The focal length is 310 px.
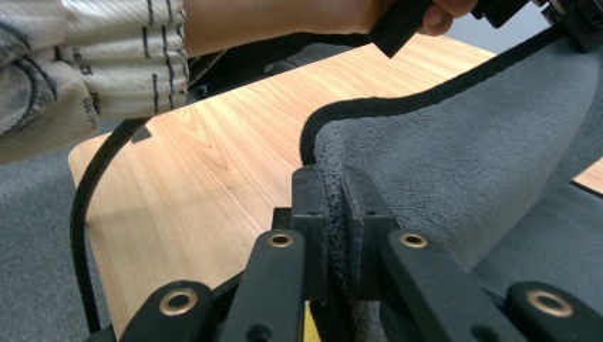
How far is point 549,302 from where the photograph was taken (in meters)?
0.053

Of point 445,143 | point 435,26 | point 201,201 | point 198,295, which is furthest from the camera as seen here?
point 201,201

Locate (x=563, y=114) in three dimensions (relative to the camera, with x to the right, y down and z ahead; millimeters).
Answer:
(152, -32, 177)

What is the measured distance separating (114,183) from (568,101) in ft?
1.183

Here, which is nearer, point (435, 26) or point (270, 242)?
point (270, 242)

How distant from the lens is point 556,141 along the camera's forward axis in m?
0.171

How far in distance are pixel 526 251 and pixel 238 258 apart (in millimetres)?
220

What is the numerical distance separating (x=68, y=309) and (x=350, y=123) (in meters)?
1.004

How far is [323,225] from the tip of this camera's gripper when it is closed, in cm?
3.7

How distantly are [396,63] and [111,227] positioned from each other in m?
0.431

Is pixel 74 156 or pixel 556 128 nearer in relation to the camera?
pixel 556 128

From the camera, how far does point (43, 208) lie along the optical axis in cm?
105.6

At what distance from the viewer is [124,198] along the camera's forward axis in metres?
0.281

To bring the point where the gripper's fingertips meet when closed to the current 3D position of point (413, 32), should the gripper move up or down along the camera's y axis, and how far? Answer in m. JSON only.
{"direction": "up", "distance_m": 0.105}

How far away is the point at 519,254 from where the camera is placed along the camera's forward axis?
233mm

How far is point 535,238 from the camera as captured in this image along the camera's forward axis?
241 millimetres

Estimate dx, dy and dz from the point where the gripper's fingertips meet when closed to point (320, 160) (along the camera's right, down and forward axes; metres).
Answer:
(-0.001, -0.010, 0.003)

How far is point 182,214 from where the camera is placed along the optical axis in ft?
0.876

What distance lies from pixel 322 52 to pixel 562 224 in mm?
1735

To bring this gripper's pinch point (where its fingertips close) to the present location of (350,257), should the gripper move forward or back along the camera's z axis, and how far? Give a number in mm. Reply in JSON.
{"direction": "back", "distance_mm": 28}

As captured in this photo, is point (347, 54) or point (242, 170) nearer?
point (242, 170)

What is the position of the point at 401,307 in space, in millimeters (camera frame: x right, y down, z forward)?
(20, 27, 62)

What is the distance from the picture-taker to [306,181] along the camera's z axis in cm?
9.5

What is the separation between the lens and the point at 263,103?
0.398 meters

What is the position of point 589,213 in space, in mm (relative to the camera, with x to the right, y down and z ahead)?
(243, 36, 258)

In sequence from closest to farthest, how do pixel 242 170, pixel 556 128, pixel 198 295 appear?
pixel 198 295 < pixel 556 128 < pixel 242 170

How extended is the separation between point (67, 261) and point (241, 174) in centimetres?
92.2
